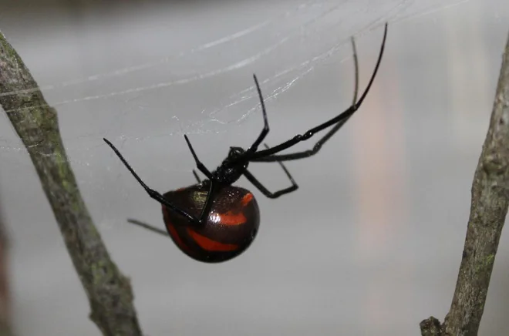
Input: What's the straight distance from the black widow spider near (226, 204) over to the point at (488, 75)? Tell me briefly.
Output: About 4.5 centimeters.
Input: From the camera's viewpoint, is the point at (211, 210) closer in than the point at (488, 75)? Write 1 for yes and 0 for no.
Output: 1
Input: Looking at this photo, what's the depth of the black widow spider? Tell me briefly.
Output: Around 6.9 centimeters.
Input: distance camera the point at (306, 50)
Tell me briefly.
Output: Close to 7.9 centimeters.
